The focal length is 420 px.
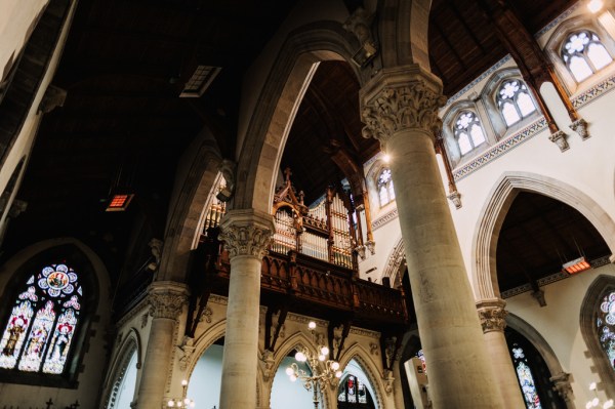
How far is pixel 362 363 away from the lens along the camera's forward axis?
12.4 meters

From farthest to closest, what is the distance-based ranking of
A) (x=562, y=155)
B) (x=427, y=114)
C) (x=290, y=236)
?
(x=290, y=236) > (x=562, y=155) > (x=427, y=114)

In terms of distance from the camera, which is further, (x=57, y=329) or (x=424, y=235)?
(x=57, y=329)

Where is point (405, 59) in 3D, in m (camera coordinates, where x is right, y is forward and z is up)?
(1.21, 5.12, 1.78)

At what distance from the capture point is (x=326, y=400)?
1104 centimetres

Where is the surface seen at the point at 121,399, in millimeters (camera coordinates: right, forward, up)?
(-5171, 11555, -5413)

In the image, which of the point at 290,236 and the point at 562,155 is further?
the point at 290,236

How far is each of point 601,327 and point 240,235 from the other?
12.7 metres

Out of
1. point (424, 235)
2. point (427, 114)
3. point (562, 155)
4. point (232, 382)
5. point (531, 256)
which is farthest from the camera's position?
point (531, 256)

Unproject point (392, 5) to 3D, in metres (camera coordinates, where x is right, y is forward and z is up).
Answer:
(1.10, 5.43, 2.60)

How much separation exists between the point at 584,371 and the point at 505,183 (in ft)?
22.4

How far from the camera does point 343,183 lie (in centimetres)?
1717

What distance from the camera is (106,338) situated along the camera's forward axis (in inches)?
511

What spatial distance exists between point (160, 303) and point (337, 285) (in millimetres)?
4664

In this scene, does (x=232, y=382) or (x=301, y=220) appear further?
(x=301, y=220)

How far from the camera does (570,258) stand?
47.9ft

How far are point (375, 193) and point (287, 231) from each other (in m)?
4.83

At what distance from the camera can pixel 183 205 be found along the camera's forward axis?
10.9m

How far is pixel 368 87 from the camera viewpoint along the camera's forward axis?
5.10m

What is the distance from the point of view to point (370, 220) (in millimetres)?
15383

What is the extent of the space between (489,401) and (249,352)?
3938 millimetres

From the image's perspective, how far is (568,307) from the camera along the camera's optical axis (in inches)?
555

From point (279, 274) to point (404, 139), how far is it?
6674 mm
